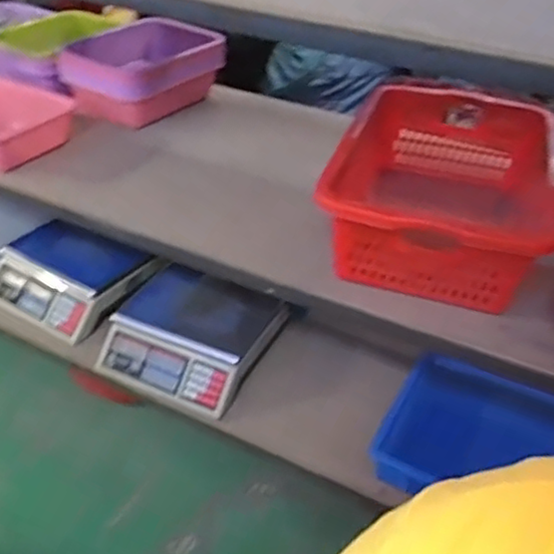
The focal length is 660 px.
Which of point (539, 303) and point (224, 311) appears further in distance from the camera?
point (224, 311)

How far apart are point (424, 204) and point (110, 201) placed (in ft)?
1.648

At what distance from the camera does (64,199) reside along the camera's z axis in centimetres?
107.5

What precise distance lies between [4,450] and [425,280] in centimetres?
94.6

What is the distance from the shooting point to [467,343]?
0.839 m

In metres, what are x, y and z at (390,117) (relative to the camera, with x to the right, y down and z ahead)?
(0.195, -0.276, 1.146)

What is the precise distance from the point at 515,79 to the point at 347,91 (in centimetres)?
87.8

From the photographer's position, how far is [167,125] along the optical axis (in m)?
1.273

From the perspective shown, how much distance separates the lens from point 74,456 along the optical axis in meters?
1.342

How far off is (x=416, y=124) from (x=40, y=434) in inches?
37.83

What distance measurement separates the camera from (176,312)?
1265 millimetres

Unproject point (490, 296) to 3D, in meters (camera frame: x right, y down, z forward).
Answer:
(0.277, 0.025, 0.864)

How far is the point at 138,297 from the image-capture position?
130.5 cm

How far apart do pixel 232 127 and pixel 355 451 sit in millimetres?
634

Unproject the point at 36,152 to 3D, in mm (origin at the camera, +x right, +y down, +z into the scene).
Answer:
(-410, -211, 1123)

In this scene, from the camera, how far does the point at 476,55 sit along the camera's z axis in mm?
634

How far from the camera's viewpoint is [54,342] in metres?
1.342

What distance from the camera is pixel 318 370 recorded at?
119.4 cm

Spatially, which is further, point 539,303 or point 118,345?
point 118,345

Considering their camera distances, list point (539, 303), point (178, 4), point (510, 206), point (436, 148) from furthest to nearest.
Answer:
point (436, 148)
point (510, 206)
point (539, 303)
point (178, 4)

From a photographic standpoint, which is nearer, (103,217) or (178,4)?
(178,4)

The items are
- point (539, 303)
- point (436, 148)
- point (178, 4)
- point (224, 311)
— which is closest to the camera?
point (178, 4)

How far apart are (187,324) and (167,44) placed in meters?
0.597
